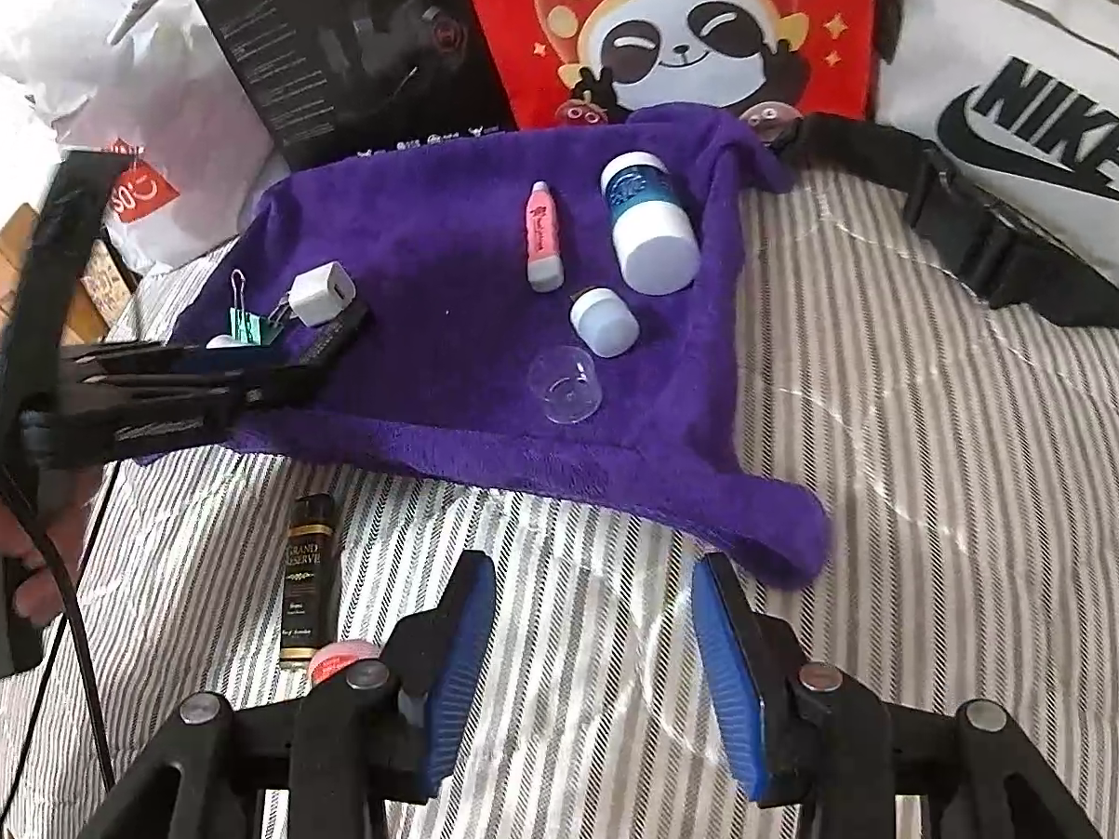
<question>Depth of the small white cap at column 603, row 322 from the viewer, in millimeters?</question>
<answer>Depth: 232 mm.</answer>
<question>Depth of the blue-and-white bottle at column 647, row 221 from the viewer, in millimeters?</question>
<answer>Depth: 237 mm.</answer>
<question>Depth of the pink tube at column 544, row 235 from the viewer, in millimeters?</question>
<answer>Depth: 283 mm.</answer>
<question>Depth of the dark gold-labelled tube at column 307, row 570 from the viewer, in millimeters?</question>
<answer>Depth: 216 mm.</answer>
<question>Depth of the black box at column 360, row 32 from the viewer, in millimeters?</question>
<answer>Depth: 294 mm.</answer>
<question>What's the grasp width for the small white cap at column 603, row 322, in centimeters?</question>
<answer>About 3.0 cm across.</answer>
